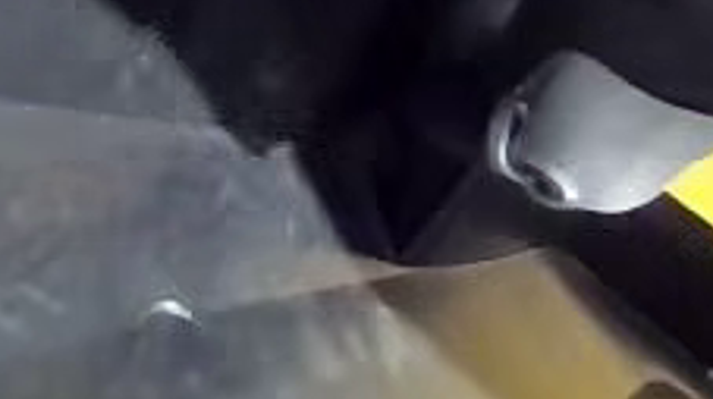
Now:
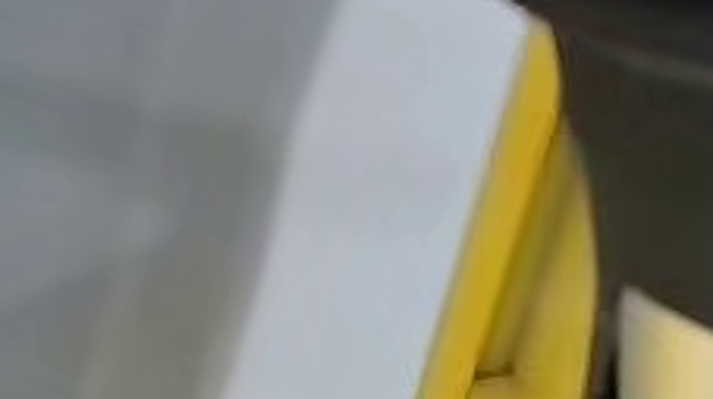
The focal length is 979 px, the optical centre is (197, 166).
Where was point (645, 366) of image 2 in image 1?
on the gripper
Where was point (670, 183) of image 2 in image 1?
on the gripper
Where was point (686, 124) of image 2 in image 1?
on the gripper
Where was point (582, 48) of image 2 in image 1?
on the gripper
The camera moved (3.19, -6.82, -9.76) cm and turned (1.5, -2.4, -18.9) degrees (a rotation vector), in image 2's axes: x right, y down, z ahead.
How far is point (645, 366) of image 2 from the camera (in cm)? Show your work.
Same point in image 1: it moves with the camera, so can't triangulate
Depth by eye: about 7.2 cm
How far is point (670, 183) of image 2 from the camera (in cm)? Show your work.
Same point in image 1: it moves with the camera, so can't triangulate
Depth by eye: about 6.4 cm
